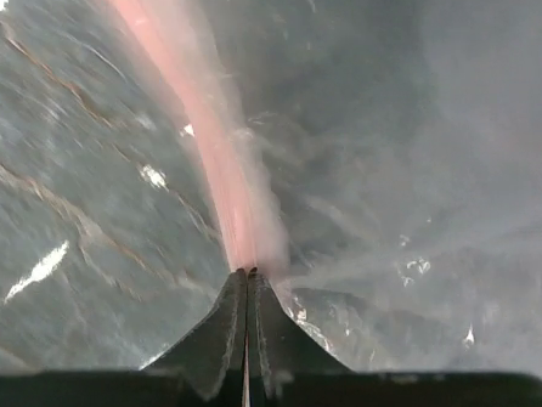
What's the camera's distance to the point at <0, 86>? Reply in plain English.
The range from the camera to the point at <0, 86> is 131 millimeters.
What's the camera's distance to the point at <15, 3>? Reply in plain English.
The range from the camera to the point at <15, 3> is 121 millimeters.
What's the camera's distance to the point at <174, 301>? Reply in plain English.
The range from the camera to the point at <174, 301> is 160 millimeters.
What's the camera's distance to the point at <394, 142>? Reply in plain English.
The range from the camera to the point at <394, 142> is 133 millimeters.
